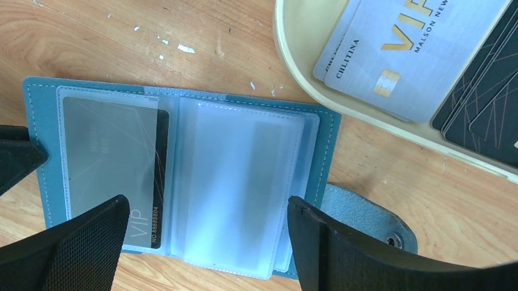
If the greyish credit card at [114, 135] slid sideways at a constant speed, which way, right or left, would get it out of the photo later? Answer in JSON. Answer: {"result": "right"}
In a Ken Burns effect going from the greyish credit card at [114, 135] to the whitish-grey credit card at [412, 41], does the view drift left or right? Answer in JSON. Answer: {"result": "right"}
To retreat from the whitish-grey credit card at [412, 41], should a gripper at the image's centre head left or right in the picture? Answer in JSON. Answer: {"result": "left"}
